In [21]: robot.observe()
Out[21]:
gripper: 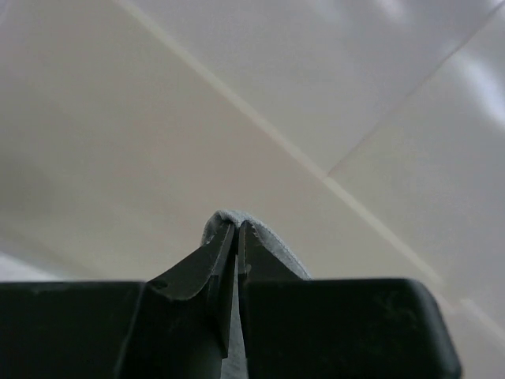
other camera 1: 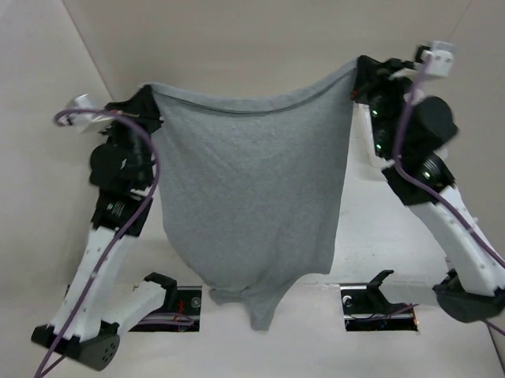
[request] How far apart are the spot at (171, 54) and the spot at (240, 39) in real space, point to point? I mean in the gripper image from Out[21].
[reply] about 0.121m
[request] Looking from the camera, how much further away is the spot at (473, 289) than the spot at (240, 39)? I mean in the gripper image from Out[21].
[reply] about 0.344m
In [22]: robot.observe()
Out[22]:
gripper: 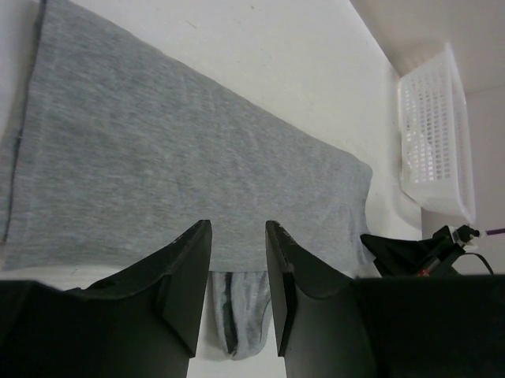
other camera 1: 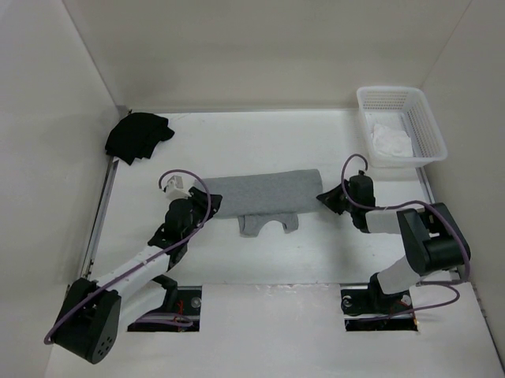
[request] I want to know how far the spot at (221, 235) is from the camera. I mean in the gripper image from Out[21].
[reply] about 0.121m
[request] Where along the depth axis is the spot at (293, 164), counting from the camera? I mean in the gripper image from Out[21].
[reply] about 0.642m
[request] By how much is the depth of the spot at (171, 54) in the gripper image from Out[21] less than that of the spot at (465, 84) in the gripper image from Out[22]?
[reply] 0.240m
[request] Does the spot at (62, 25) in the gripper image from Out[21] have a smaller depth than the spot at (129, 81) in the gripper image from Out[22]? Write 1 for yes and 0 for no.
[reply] 0
